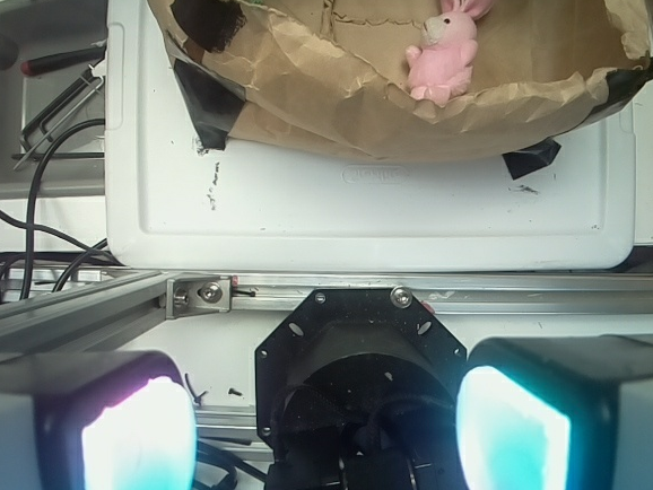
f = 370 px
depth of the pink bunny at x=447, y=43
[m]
0.251 metres
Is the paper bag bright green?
No, the paper bag is brown, with some black patches.
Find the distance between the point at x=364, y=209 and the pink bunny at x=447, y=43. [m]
0.128 metres
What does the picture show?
A plush toy rests in an open brown paper container on a white plastic surface, with metal rails, black hardware and two glowing gripper fingers in front.
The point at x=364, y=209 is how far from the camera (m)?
0.277 metres
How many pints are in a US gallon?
There are 8 US pints in a US gallon.
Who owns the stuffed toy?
The photo can't tell me that.
